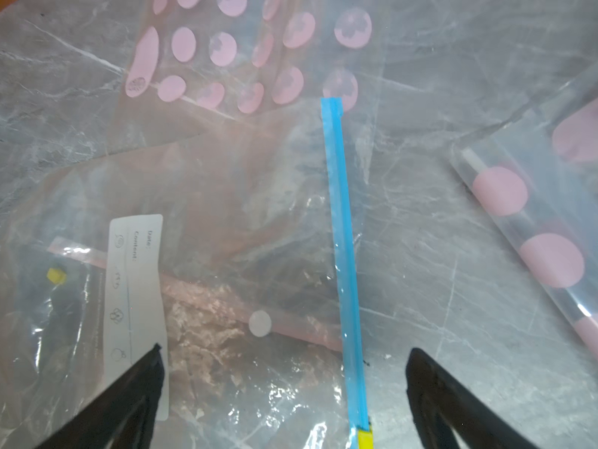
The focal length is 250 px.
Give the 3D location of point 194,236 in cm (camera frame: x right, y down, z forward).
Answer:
(-8.5, 0.9, 19.8)

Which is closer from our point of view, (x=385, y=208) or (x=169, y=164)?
(x=385, y=208)

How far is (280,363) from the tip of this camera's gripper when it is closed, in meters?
0.085

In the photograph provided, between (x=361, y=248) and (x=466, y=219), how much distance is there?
0.065m

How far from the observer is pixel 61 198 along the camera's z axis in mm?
237

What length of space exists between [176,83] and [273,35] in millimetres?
95

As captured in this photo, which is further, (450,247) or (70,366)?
(70,366)

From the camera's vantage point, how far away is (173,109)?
21.9 cm

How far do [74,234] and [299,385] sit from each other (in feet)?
0.777

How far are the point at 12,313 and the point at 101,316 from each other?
0.360 ft

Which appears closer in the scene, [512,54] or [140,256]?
[512,54]

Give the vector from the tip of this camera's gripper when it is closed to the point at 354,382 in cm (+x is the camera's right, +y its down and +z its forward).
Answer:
(3.9, 4.3, 6.4)

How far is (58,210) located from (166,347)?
17.4 cm

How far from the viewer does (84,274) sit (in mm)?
216

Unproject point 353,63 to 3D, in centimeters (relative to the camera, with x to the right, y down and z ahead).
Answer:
(4.1, -11.5, 19.1)

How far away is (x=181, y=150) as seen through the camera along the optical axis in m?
0.212

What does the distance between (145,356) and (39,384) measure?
229 mm

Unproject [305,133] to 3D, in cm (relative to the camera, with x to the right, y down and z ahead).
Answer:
(0.5, -6.4, 19.0)

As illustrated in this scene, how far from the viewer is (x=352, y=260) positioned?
171mm

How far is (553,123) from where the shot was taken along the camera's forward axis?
0.159 meters

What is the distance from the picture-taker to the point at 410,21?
0.618 ft

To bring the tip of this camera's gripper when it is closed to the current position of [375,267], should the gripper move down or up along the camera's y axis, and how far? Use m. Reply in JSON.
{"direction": "up", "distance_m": 0.023}

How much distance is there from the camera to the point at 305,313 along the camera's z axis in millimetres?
172

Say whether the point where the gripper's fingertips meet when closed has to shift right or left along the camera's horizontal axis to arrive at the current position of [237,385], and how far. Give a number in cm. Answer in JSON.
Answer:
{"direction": "left", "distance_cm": 3.9}

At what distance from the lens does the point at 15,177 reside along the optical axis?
10.15 inches
